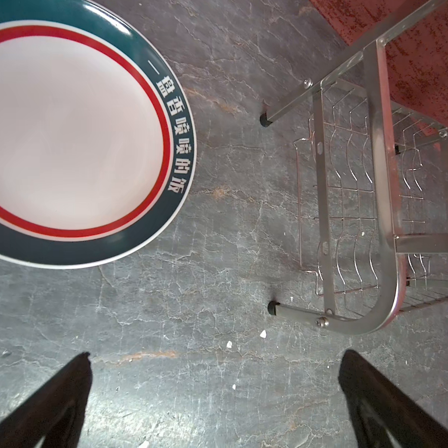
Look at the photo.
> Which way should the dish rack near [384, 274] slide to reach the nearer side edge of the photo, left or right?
right
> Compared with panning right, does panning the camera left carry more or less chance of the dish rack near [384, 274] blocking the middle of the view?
less
